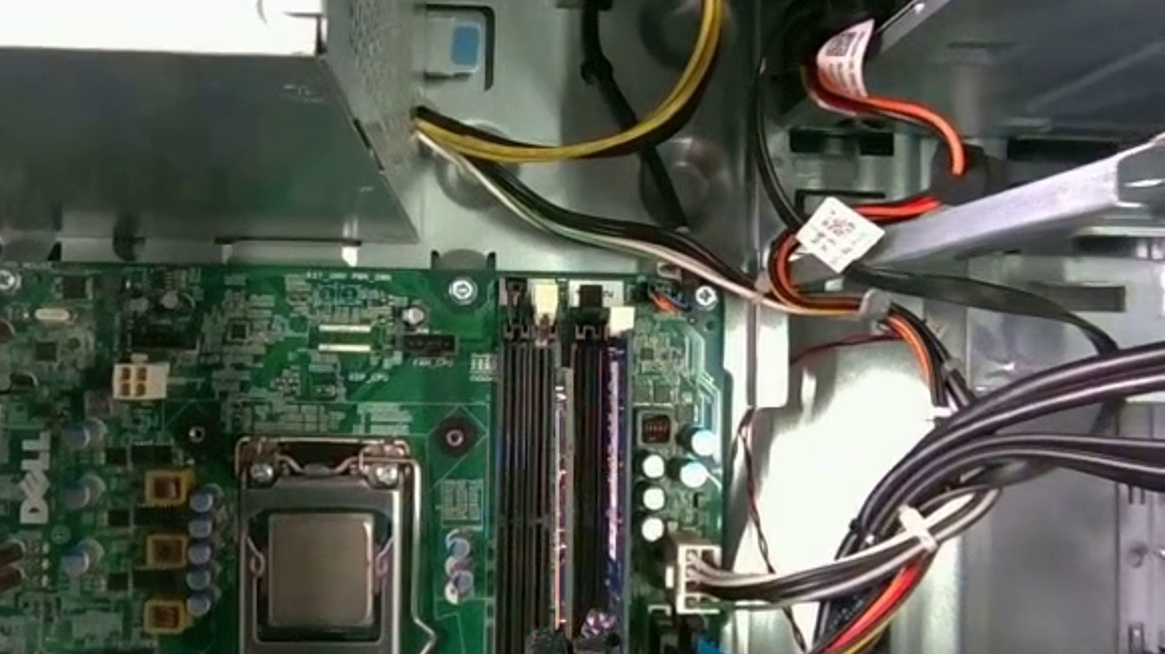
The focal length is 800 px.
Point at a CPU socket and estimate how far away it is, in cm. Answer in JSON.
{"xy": [329, 502], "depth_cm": 22.8}
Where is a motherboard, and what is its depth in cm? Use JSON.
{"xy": [239, 516], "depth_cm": 23.0}
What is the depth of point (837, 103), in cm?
18.9
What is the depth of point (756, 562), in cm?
25.1
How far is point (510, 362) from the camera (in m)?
0.23
